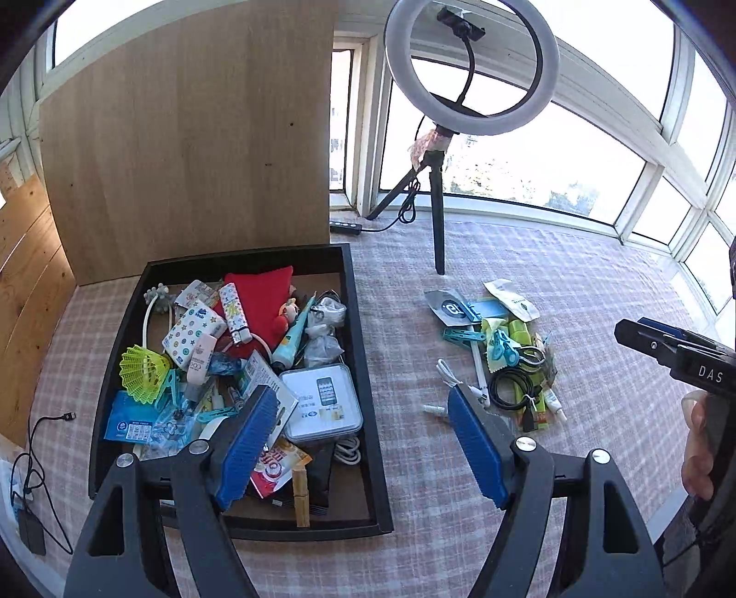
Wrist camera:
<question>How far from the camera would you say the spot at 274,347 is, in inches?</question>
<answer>Somewhere near 11.5 inches.</answer>
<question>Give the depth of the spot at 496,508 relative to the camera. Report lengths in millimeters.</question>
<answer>That's 224 millimeters.</answer>
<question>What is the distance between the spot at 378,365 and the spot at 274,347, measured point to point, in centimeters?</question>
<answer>It's about 12.0 centimeters.</answer>
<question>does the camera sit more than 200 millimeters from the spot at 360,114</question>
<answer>Yes.</answer>
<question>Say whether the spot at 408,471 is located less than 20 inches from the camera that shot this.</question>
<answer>Yes.</answer>
